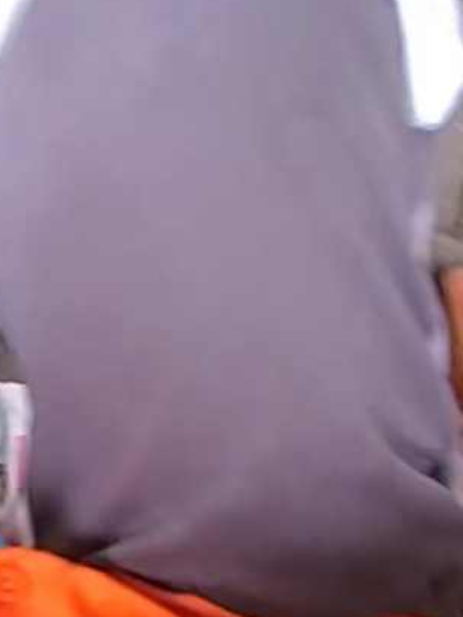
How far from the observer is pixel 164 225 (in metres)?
0.253

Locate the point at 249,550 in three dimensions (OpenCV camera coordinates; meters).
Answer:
(0.005, 0.084, 0.341)

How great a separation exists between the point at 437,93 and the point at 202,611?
0.671 ft

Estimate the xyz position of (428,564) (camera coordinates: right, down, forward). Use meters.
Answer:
(0.077, 0.100, 0.399)

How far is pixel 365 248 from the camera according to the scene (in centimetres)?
27.6

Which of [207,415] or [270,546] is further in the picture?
[270,546]

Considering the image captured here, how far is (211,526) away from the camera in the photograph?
0.329 m

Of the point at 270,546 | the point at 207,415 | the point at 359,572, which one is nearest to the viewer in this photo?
the point at 207,415

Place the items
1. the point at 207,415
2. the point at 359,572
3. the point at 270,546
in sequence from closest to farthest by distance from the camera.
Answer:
the point at 207,415 → the point at 270,546 → the point at 359,572

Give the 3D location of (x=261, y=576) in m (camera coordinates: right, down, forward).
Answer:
(0.010, 0.096, 0.356)

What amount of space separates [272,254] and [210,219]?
0.021m

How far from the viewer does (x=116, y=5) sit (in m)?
0.228

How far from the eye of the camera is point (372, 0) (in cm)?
26.0

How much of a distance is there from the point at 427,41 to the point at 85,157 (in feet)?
0.432

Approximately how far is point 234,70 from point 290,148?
2.7cm

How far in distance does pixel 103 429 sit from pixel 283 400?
0.074m

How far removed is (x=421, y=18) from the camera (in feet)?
1.007

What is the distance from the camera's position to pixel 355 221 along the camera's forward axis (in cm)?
26.9

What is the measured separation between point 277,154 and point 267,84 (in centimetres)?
2.0

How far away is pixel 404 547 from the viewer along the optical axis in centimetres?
38.2

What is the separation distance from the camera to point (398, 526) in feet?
1.205
